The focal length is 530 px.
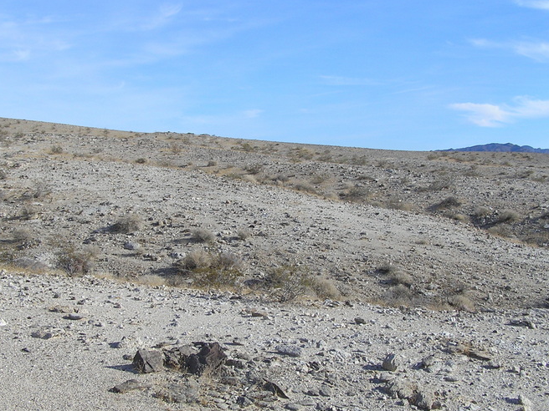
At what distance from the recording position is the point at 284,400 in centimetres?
591

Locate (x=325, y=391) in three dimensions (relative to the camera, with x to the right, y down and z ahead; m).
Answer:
(0.59, 2.16, 6.16)

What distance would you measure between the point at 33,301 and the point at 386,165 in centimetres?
2801

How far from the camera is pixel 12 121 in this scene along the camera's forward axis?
177ft

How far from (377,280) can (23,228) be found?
33.7 feet

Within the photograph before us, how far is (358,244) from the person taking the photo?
16027 mm

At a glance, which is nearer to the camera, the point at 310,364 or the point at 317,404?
the point at 317,404

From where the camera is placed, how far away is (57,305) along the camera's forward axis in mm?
9022

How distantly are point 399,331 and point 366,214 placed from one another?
11583 millimetres

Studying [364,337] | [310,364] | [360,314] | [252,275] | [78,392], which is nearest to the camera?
[78,392]

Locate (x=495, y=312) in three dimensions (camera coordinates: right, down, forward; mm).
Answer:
(4541, 2215, 10931)

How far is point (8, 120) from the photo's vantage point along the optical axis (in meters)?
54.5

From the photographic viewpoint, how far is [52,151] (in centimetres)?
2966

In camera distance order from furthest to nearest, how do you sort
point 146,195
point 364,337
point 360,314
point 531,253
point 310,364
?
point 146,195 > point 531,253 > point 360,314 > point 364,337 > point 310,364

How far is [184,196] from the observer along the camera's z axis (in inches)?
796

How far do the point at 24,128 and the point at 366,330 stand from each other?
155 ft

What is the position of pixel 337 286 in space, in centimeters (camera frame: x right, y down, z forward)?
(152, 195, 1283)

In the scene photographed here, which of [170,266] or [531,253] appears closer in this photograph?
[170,266]

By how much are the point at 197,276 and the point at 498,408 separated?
812 centimetres

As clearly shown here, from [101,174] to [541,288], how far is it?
17632 millimetres

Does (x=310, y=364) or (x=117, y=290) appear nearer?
(x=310, y=364)

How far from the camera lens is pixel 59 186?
20.3 m

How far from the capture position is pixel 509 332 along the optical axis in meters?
9.29
